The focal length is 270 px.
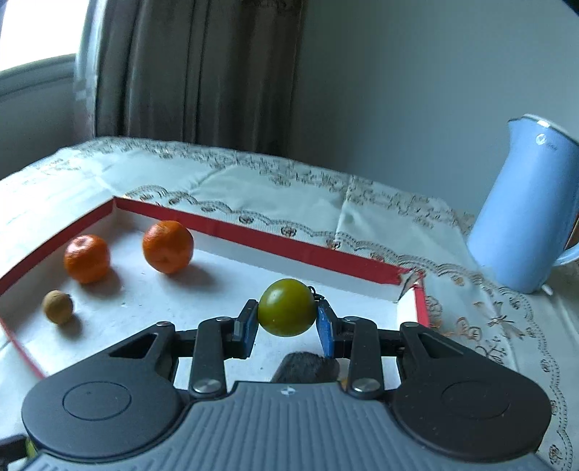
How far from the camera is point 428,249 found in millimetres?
317

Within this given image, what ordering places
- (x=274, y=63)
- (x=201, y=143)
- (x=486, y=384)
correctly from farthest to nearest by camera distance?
(x=274, y=63) > (x=201, y=143) > (x=486, y=384)

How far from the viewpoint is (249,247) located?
9.28 inches

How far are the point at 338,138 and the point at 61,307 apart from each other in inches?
43.47

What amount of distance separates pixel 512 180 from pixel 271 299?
35.2 cm

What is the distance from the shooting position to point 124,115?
24.88 inches

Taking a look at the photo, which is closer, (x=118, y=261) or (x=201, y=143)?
(x=118, y=261)

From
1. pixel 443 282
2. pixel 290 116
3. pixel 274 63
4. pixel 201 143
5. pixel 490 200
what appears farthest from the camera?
pixel 290 116

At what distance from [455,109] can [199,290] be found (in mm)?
1013

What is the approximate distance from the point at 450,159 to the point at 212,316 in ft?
3.258

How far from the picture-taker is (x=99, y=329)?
154 mm

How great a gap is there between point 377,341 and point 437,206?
46.3 cm

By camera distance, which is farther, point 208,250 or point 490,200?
point 490,200

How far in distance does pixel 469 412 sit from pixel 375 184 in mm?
499

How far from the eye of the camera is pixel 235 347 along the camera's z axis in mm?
90

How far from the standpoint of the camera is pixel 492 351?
182 millimetres

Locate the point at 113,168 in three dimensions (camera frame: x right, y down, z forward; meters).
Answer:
(-0.309, -0.130, 0.400)

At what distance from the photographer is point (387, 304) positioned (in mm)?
218

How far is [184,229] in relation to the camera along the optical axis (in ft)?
0.682

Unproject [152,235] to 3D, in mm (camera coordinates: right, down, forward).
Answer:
(-106, -5, 195)

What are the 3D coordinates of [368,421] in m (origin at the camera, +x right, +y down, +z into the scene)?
(0.017, 0.037, 0.044)

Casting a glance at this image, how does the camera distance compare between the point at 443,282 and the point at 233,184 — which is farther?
the point at 233,184

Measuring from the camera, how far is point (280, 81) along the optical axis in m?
1.060
